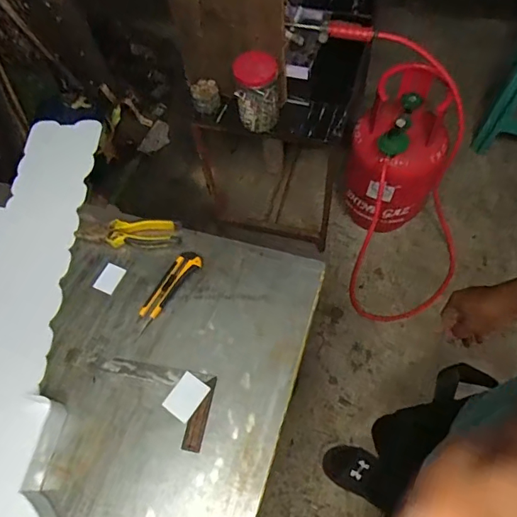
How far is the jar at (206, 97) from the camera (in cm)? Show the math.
Edges: (205, 79), (205, 114)
Physical size across the line of sight: about 9.4 cm
Size in the image = 114 - 79 = 35 px
Focal length: about 450 px
Distance from the camera = focal length * physical size / size in the image = 450 * 9.4 / 35 = 120.9 cm
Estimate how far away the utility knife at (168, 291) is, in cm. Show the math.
Edges: (197, 254), (139, 317)
Physical size across the line of sight: about 14.6 cm
Size in the image = sqrt((197 - 139)^2 + (317 - 254)^2) = 86 px
Distance from the camera = focal length * physical size / size in the image = 450 * 14.6 / 86 = 76.4 cm
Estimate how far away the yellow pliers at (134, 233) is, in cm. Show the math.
Edges: (76, 230), (180, 236)
Physical size across the line of sight: about 19.0 cm
Size in the image = sqrt((180 - 76)^2 + (236 - 230)^2) = 104 px
Distance from the camera = focal length * physical size / size in the image = 450 * 19.0 / 104 = 82.2 cm
